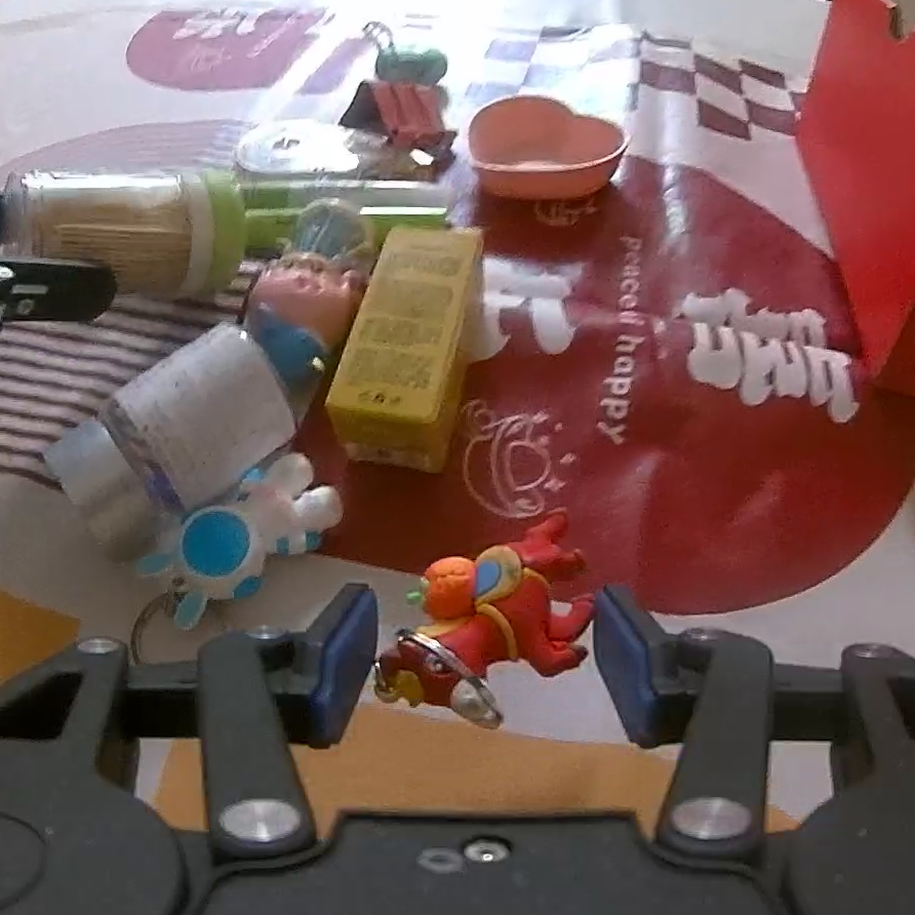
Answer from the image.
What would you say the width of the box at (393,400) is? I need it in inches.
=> 1.3
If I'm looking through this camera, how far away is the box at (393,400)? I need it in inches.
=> 8.0
